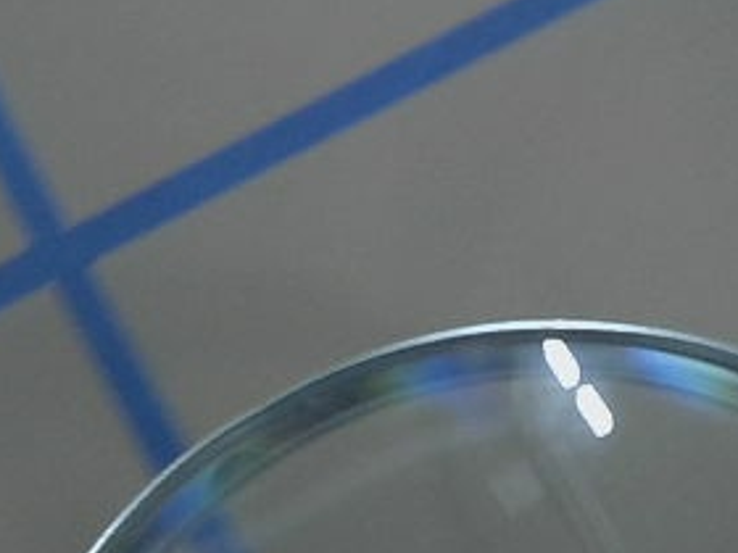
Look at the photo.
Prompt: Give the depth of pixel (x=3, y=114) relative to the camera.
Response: Approximately 305 mm

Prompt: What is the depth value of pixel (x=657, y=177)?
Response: Approximately 283 mm

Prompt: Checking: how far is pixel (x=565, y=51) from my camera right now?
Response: Approximately 289 mm

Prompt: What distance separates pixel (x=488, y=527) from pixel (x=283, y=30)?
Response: Approximately 128 mm

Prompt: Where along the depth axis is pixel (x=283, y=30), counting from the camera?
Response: Approximately 298 mm

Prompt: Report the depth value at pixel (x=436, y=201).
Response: Approximately 288 mm

